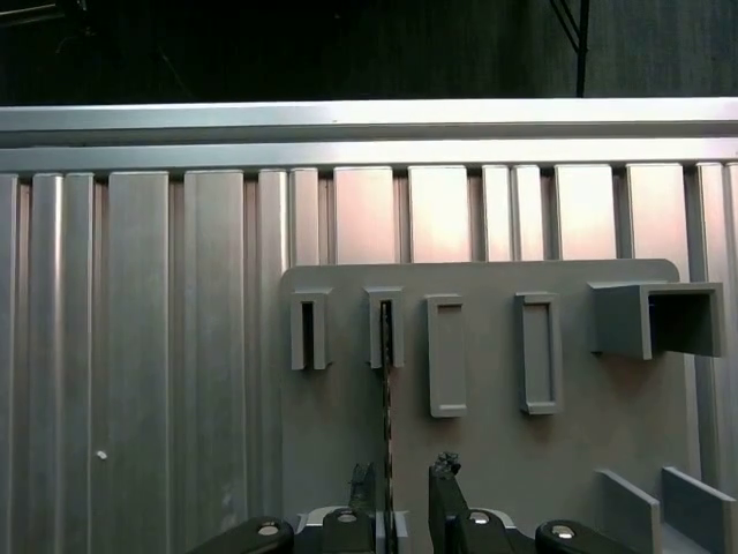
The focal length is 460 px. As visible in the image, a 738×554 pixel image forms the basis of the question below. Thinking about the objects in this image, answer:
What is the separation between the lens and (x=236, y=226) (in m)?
0.240

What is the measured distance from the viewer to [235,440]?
23.3cm

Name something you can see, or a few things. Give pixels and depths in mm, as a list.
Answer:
- grey plastic fixture plate (345, 439): 229 mm

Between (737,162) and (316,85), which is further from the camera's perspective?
(316,85)

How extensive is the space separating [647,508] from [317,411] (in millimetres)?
153

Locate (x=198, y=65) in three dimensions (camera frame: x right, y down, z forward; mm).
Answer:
(-409, -529, 1102)

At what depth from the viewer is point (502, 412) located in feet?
0.757

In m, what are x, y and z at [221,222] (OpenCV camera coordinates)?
(-0.076, -0.032, 0.240)

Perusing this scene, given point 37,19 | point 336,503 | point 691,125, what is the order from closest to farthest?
point 336,503, point 691,125, point 37,19

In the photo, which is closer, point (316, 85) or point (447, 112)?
point (447, 112)

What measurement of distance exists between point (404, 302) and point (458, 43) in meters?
1.079

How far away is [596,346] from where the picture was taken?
9.14 inches

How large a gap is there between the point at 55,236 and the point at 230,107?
114 millimetres

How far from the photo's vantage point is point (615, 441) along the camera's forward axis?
0.760 feet

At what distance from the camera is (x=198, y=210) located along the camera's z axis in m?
0.240

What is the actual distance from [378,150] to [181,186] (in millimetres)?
107

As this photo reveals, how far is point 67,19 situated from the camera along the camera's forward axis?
1091 millimetres

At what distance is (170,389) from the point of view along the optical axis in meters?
0.233
